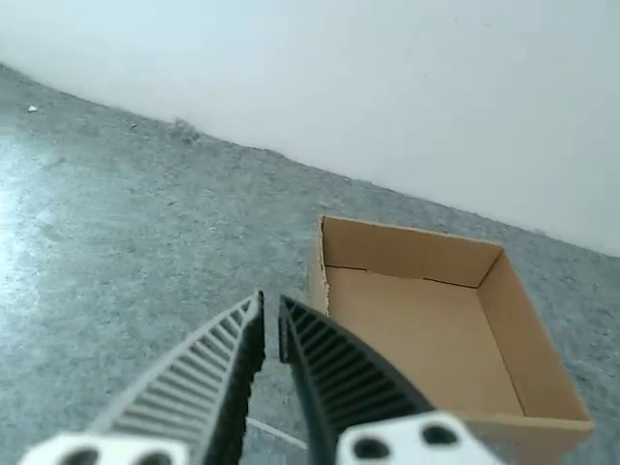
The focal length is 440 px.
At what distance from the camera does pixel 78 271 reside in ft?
1.119

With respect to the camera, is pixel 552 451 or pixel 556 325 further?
pixel 556 325

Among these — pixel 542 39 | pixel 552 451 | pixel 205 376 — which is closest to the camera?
pixel 205 376

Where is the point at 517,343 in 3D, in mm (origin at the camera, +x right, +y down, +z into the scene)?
(187, 98, 398)

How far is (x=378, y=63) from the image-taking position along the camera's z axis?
1.681ft

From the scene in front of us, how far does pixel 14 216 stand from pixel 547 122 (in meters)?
0.554

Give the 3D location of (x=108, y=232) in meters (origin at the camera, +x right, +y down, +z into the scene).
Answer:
(-0.177, -0.003, 0.384)

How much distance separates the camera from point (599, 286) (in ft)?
1.713

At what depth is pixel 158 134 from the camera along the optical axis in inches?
20.90

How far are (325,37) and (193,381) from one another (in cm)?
49.0

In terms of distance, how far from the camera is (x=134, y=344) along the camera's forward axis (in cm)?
31.1

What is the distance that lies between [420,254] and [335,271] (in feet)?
0.291

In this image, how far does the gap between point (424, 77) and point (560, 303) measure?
0.974 feet

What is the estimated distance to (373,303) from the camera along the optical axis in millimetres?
429

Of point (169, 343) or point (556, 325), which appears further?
point (556, 325)

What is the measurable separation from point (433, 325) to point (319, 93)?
314 millimetres

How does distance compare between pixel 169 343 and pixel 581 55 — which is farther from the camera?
pixel 581 55

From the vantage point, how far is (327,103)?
55.7 cm

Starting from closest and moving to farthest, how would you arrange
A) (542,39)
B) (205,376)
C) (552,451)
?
(205,376)
(552,451)
(542,39)

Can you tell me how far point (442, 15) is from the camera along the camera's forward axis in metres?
0.462

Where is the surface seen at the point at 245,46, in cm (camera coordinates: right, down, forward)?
(-7.9, -22.9, 53.4)

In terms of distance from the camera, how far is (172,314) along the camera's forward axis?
0.336m

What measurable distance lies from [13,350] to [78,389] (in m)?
0.053
